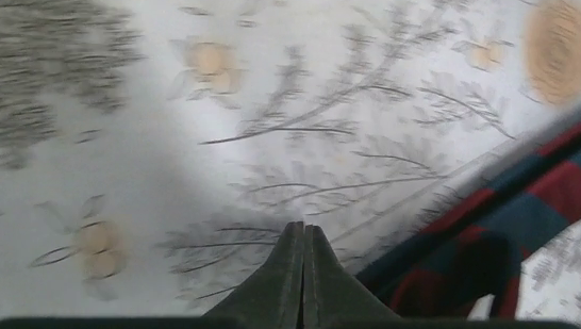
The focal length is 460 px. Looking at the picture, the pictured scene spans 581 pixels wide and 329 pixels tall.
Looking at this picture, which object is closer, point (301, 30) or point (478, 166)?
point (301, 30)

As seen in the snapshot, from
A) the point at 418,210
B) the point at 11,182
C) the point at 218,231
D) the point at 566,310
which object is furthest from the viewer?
the point at 566,310

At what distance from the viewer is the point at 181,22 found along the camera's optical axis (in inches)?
5.31

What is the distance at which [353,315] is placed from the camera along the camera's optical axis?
0.253ft

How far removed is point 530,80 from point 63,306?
0.19 meters

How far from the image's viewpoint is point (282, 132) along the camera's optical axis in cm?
14.9

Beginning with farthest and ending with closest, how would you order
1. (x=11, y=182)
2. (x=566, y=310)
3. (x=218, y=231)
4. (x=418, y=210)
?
(x=566, y=310)
(x=418, y=210)
(x=218, y=231)
(x=11, y=182)

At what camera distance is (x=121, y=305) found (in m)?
0.13

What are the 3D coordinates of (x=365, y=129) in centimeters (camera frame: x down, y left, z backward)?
(-1.2, -2.7, -16.0)

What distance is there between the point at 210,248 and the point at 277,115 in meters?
0.05

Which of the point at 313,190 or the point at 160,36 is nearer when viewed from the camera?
the point at 160,36

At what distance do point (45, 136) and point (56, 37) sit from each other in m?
0.03

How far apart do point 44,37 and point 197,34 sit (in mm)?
40

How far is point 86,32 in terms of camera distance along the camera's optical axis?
0.413 ft

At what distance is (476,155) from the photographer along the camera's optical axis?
18.1 cm

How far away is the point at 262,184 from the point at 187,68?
42mm

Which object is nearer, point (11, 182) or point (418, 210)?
point (11, 182)

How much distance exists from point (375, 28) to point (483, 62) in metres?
0.05

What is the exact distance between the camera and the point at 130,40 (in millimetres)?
130

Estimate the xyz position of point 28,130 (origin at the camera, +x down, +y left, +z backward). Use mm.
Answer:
(-9, 68, -122)

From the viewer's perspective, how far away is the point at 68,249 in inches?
5.01

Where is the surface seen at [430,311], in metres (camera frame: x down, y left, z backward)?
(0.058, -0.055, -0.175)

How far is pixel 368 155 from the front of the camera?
16.2 centimetres
